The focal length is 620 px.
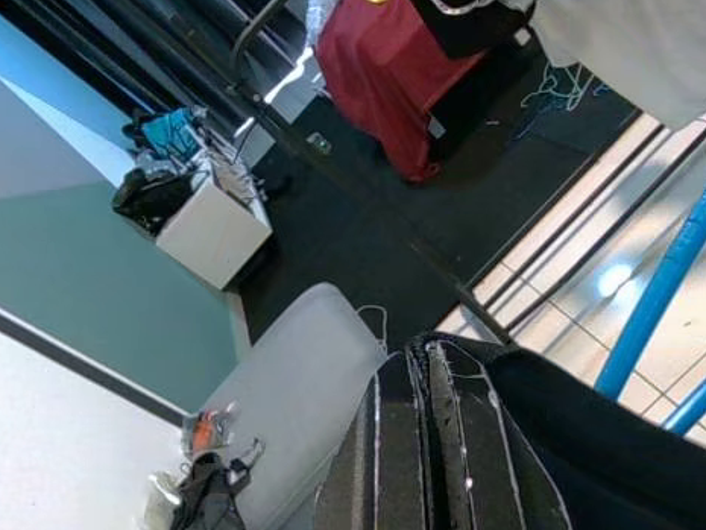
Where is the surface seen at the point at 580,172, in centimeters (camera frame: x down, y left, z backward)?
(-25.5, -62.4, -166.7)

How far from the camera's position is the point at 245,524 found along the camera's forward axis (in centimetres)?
113.4

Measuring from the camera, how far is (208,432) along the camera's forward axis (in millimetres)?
1399

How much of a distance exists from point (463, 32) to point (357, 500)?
1.124 m

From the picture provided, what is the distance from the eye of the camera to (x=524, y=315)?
1.495 metres

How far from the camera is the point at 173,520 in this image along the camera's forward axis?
1.198 m

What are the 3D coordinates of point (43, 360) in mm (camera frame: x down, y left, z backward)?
(217, 702, -1411)

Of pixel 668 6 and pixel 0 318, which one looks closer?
pixel 668 6

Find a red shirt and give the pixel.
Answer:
[392,29]

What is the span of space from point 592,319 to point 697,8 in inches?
25.77

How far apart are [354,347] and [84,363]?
2.357ft

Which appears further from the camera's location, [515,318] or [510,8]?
[515,318]

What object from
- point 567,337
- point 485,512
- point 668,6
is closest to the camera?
point 485,512

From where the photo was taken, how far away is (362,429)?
3.17 inches

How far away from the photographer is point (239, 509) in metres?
1.154

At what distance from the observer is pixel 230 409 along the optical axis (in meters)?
1.407

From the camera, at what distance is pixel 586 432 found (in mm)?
102

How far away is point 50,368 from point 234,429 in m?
0.447
